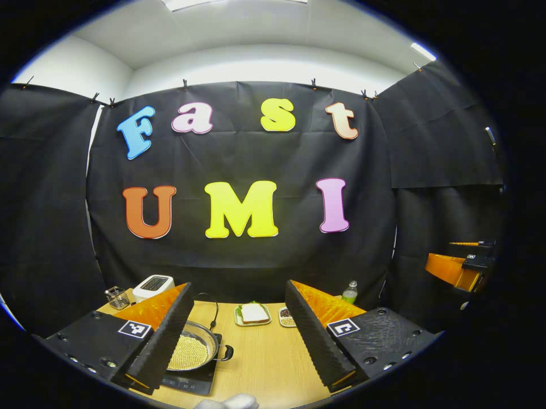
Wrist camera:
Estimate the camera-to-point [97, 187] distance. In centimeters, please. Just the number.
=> 62.9
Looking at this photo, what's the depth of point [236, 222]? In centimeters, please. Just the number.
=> 80.6
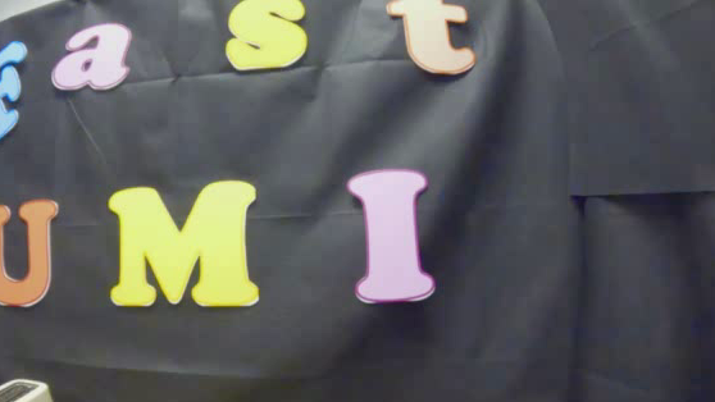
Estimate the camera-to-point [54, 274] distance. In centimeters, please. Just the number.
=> 79.3
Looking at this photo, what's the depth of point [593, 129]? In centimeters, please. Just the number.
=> 79.3
